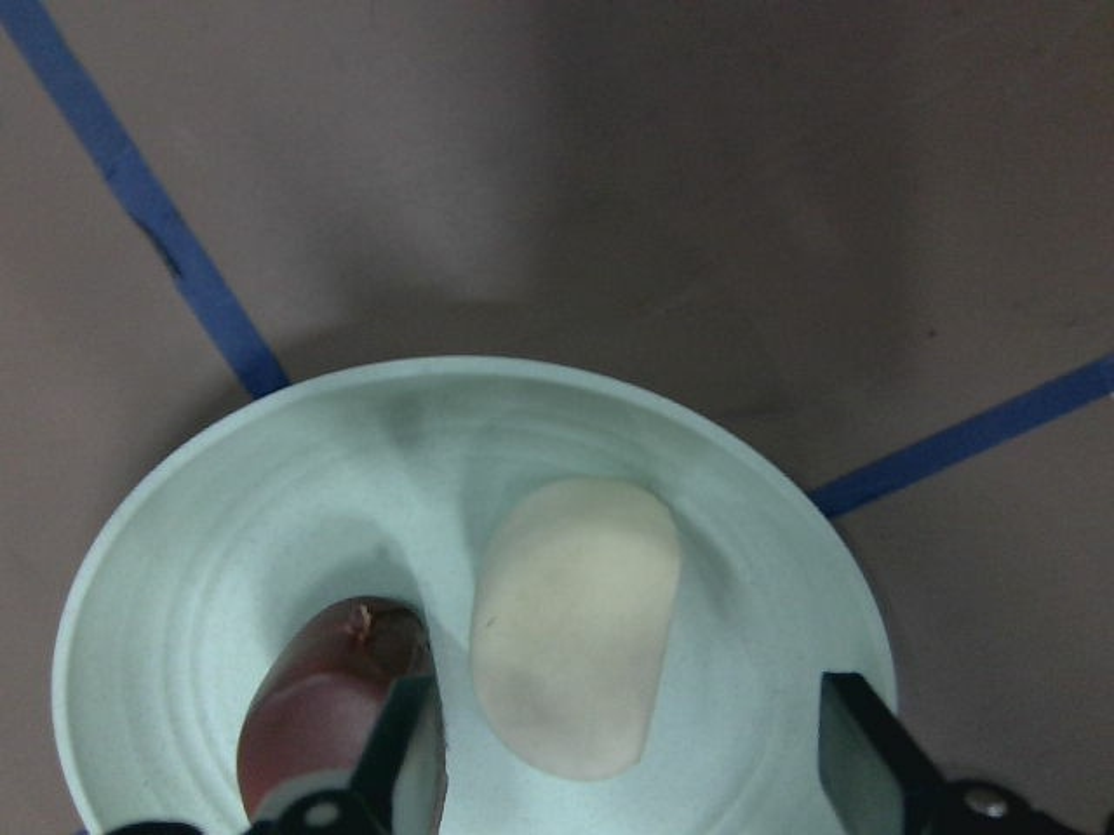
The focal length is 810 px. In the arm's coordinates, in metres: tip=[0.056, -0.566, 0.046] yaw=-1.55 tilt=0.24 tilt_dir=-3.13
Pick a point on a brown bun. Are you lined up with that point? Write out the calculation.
Brown bun: at (322, 722)
Spot straight below the gripper: (621, 684)
Error right in the image ~ -0.063 m
Error up in the image ~ -0.010 m
Image right, in the arm's axes = (cos(yaw), sin(yaw)) = (cos(-1.55), sin(-1.55)) = (0.021, -1.000)
Image up, in the arm's axes = (-sin(yaw), cos(yaw)) = (1.000, 0.021)
Move = error right * image right + error up * image up = -0.063 * (0.021, -1.000) + (-0.010) * (1.000, 0.021) = (-0.011, 0.063) m
New position = tip + move = (0.056, -0.566) + (-0.011, 0.063) = (0.045, -0.503) m
Distance to move = sqrt((-0.011)**2 + 0.063**2) = 0.064 m
Lined up (within 0.02 m)? 0.064 >= 0.02, so no
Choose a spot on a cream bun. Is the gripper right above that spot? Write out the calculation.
Cream bun: at (575, 646)
Spot straight below the gripper: (621, 684)
Error right in the image ~ -0.010 m
Error up in the image ~ 0.009 m
Image right, in the arm's axes = (cos(yaw), sin(yaw)) = (cos(-1.55), sin(-1.55)) = (0.021, -1.000)
Image up, in the arm's axes = (-sin(yaw), cos(yaw)) = (1.000, 0.021)
Move = error right * image right + error up * image up = -0.010 * (0.021, -1.000) + 0.009 * (1.000, 0.021) = (0.009, 0.010) m
New position = tip + move = (0.056, -0.566) + (0.009, 0.010) = (0.065, -0.556) m
Distance to move = sqrt(0.009**2 + 0.010**2) = 0.013 m
Lined up (within 0.02 m)? 0.013 < 0.02, so yes
